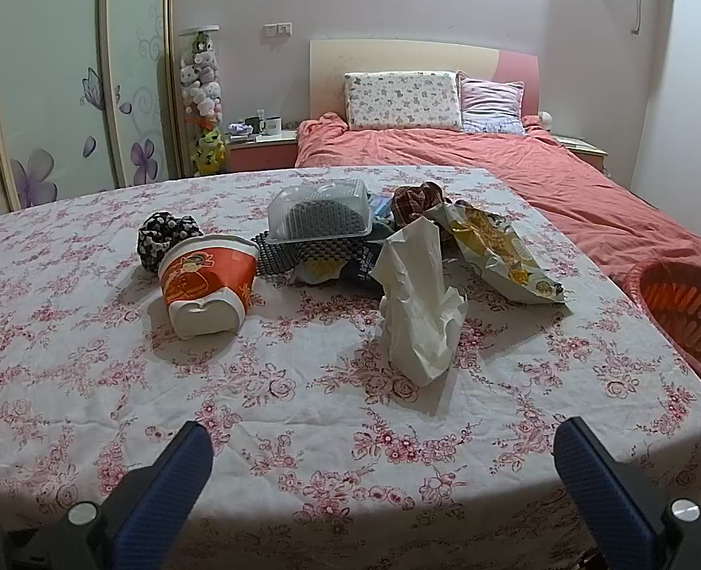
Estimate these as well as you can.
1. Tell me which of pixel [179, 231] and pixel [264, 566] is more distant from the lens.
pixel [179, 231]
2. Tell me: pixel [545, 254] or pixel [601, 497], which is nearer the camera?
pixel [601, 497]
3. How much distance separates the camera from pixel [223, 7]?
199.9 cm
